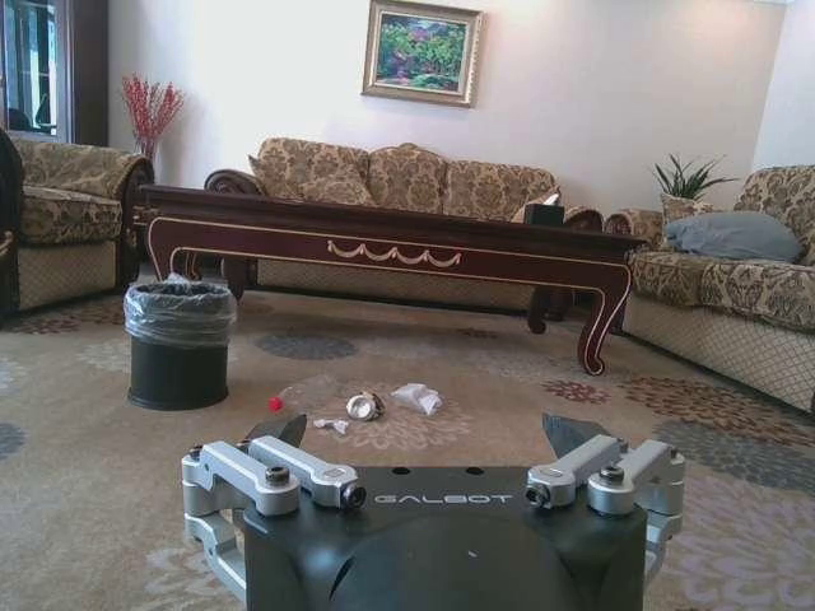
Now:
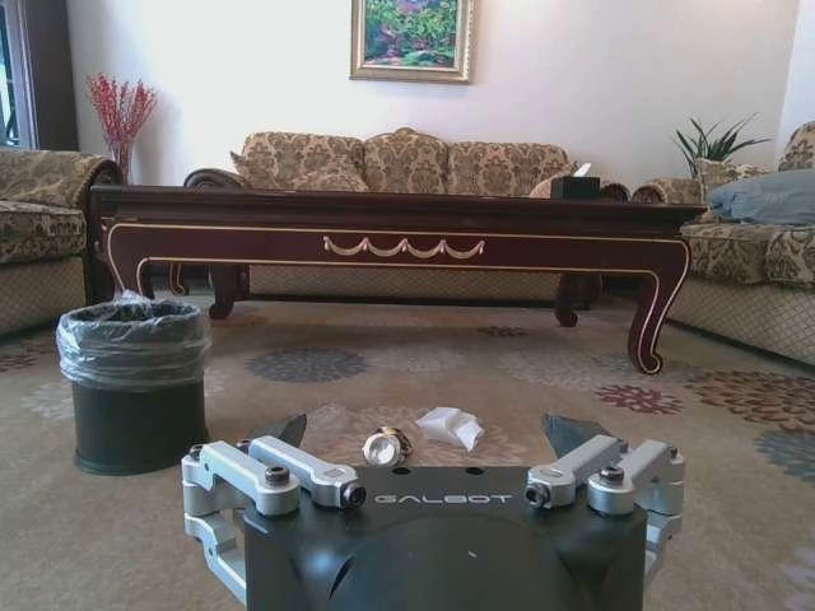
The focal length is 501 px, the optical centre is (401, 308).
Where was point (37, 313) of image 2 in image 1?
[77, 287]
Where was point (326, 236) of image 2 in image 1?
[330, 240]
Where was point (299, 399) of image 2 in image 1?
[299, 370]
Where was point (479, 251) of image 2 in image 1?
[456, 262]
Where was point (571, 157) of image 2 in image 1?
[557, 181]
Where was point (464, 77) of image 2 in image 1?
[466, 100]
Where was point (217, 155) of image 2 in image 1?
[234, 156]
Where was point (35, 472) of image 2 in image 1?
[101, 403]
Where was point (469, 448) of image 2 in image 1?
[428, 413]
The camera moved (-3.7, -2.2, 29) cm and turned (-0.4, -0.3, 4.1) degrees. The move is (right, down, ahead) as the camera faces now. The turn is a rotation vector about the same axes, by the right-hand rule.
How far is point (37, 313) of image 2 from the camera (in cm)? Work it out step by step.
In image 1: (77, 287)
Lens distortion: small
Corrected for the turn = (77, 287) rotated by (0.4, 0.3, -4.1) degrees = (80, 307)
Disparity in x = 80 − 37 = 43 px
Pixels from centre = 80 − 401 = -321 px
Depth = (focal length × move right − pixels from centre × move ahead) ÷ disparity = (501 × (-3.7) − (-321) × 29) ÷ 43 = (-1853.7 − (-9309)) ÷ 43 = 7455.3 ÷ 43 = 173.4 cm
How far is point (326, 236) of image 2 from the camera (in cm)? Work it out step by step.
In image 1: (330, 240)
Lens distortion: small
Corrected for the turn = (330, 240) rotated by (0.4, 0.3, -4.1) degrees = (328, 242)
Disparity in y = 242 − 236 = 6 px, too small to triangulate
Depth ≈ 140.6 cm
